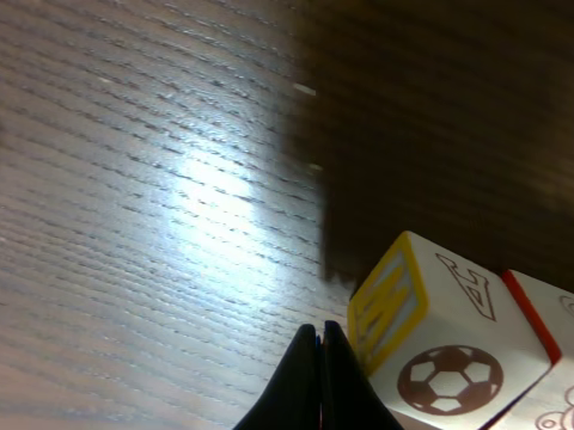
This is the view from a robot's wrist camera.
How far from the camera would you say the football block at (x=441, y=351) is? Use centimeters. A rough figure will do. Return JSON. -> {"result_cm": 8}
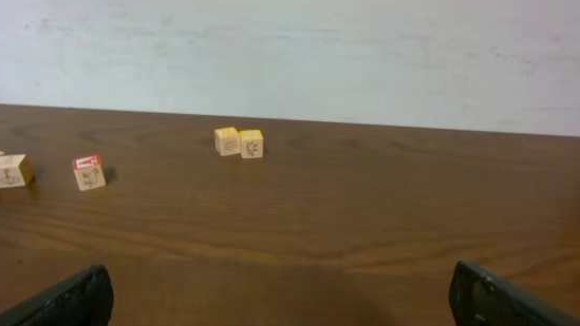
How far from the camera would you say the yellow cubes at (x=245, y=142) is? Use centimeters. A rough figure will do. Return JSON. -> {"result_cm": 46}
